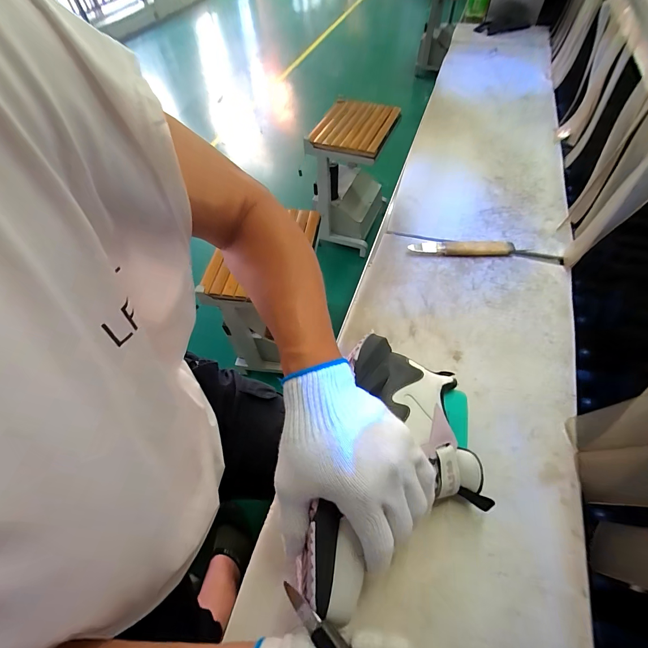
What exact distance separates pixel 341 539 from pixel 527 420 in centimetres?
26.4

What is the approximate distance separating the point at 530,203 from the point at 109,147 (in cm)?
66.2

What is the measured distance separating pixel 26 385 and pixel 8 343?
23mm

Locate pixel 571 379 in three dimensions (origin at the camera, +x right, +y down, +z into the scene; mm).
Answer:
(307, 68, 404)

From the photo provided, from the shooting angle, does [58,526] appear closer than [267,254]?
Yes

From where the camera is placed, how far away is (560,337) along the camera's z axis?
1.436 ft

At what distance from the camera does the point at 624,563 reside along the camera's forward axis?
11.20 inches

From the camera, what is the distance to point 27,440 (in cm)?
17.1

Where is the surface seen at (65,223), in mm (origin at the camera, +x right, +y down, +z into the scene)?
(-159, -62, 200)

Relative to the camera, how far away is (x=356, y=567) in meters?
0.250

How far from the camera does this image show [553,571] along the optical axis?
0.303 m

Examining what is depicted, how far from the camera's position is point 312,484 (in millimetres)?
244

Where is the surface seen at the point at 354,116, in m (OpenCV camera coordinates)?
(0.124, -0.837, 1.309)

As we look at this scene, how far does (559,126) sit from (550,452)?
765mm

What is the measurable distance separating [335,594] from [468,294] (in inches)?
16.13

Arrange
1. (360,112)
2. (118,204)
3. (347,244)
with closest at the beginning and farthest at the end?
1. (118,204)
2. (360,112)
3. (347,244)

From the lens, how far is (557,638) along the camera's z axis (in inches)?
10.95

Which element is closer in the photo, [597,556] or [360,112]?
[597,556]

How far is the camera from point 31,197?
18.2 cm

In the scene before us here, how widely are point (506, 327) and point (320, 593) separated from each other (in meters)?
0.391

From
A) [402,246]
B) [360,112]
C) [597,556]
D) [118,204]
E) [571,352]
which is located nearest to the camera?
[118,204]

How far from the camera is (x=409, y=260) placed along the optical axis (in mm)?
537

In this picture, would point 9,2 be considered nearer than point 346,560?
Yes
